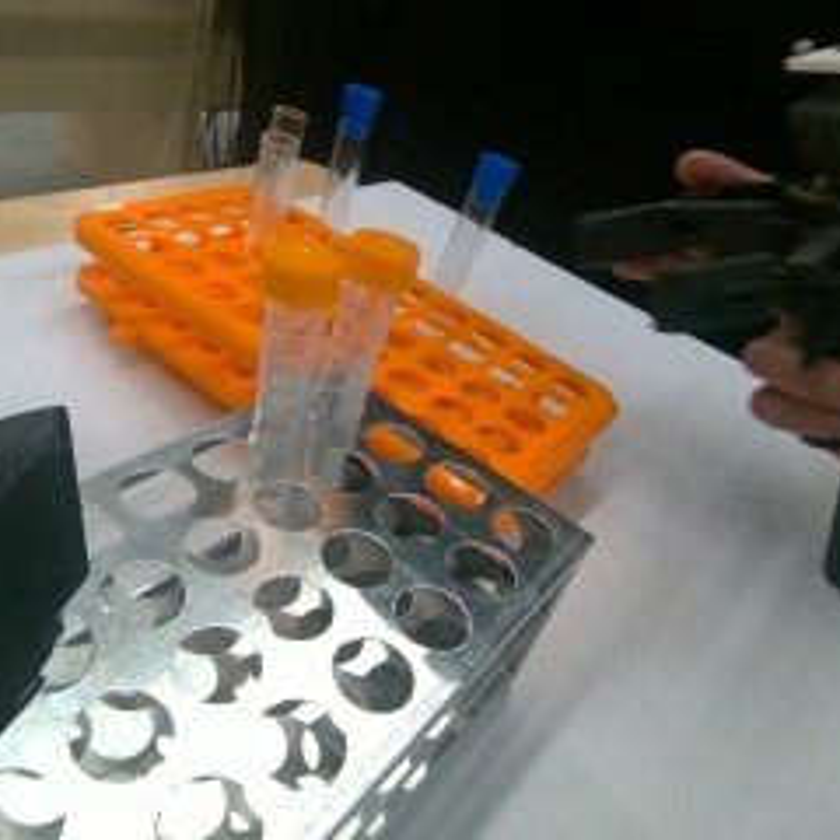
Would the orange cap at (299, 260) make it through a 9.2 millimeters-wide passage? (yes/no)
No
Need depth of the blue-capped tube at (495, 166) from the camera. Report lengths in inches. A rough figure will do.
13 inches
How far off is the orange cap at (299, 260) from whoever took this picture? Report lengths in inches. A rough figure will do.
7 inches
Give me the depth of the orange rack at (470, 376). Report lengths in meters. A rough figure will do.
0.32 meters
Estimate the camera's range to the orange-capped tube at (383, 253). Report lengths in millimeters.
207 millimeters
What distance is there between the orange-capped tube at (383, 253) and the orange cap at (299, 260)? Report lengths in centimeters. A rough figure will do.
3 centimeters
